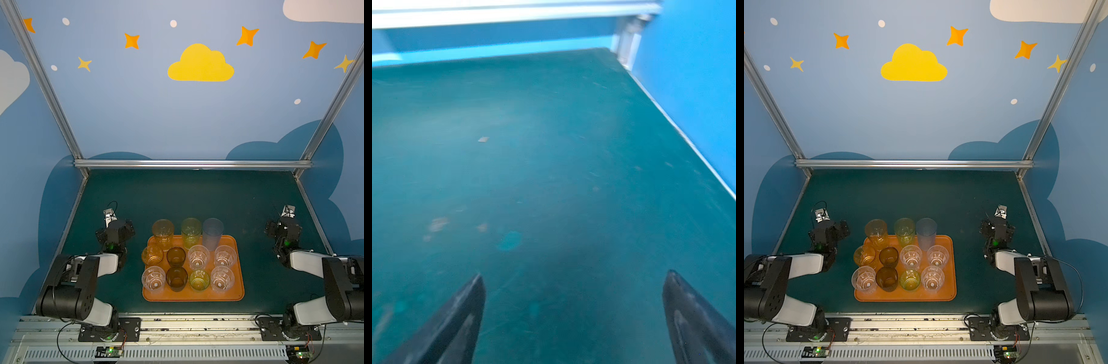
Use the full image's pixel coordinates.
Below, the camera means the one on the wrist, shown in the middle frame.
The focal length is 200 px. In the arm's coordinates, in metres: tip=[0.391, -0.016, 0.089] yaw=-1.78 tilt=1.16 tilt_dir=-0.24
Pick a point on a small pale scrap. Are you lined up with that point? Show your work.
Small pale scrap: at (483, 138)
Going straight down, the gripper lands at: (560, 309)
Error right in the image ≈ -0.098 m
Error up in the image ≈ 0.166 m
Image right, in the arm's axes = (cos(yaw), sin(yaw)) = (cos(-1.78), sin(-1.78)) = (-0.208, -0.978)
Image up, in the arm's axes = (-sin(yaw), cos(yaw)) = (0.978, -0.208)
Move = error right × image right + error up × image up = -0.098 × (-0.208, -0.978) + 0.166 × (0.978, -0.208) = (0.183, 0.061) m
New position = tip + move = (0.391, -0.016) + (0.183, 0.061) = (0.574, 0.045) m
Length of the move = √(0.183² + 0.061²) = 0.193 m
Lined up (within 0.02 m)? 0.193 ≥ 0.02, so no
